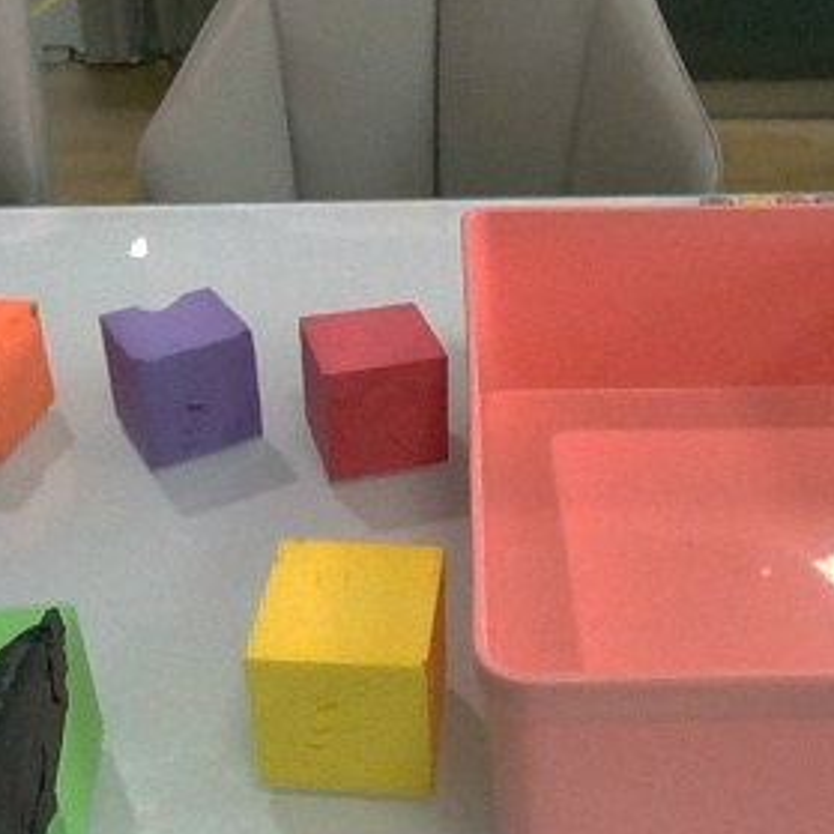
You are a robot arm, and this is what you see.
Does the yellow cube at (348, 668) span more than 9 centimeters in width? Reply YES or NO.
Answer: NO
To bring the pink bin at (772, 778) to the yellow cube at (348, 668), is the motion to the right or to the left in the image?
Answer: left
